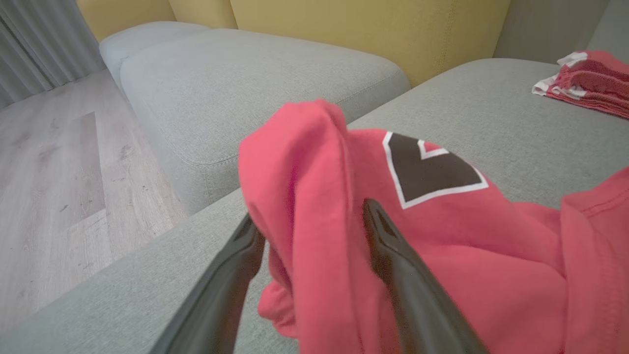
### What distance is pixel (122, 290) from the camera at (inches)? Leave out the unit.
7.4

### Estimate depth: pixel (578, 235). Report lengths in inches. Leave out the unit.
4.2

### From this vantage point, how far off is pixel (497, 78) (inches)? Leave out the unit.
14.6

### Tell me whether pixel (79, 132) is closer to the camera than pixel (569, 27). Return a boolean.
False

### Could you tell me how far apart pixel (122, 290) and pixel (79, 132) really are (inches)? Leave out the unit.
68.3

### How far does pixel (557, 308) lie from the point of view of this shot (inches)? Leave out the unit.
3.5

